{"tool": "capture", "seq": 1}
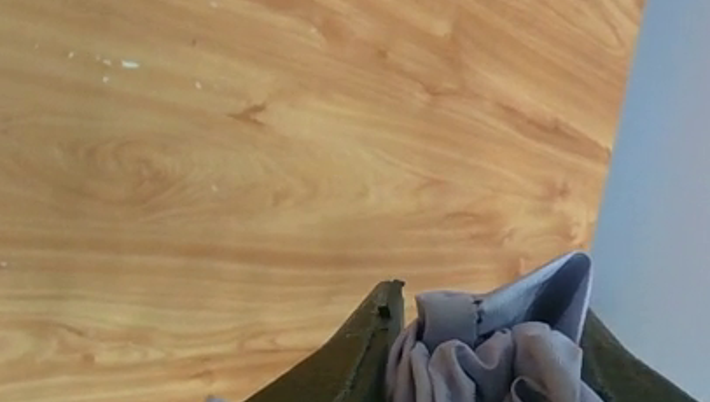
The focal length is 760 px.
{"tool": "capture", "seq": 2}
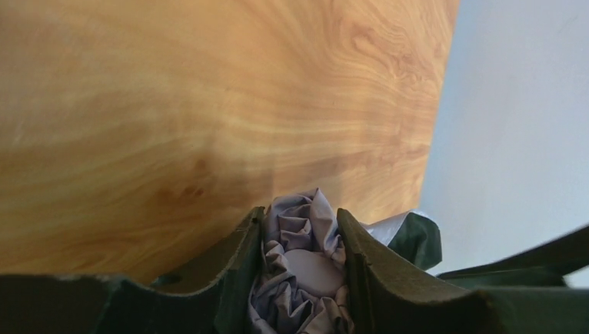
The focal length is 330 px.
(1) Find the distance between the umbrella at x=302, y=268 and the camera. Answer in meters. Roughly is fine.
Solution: about 0.11 m
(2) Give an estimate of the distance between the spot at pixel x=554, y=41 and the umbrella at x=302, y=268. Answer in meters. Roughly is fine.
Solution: about 0.79 m
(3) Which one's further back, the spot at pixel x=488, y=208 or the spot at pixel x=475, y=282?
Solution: the spot at pixel x=488, y=208
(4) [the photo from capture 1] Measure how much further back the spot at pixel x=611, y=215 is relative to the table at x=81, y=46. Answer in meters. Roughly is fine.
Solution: about 0.50 m
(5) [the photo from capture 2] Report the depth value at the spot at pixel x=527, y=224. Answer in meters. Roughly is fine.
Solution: about 0.69 m
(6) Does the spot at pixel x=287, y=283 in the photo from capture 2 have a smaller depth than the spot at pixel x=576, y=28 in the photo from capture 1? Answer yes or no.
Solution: yes
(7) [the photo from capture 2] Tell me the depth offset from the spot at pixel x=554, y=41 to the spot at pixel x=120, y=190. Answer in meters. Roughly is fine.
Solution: about -0.54 m
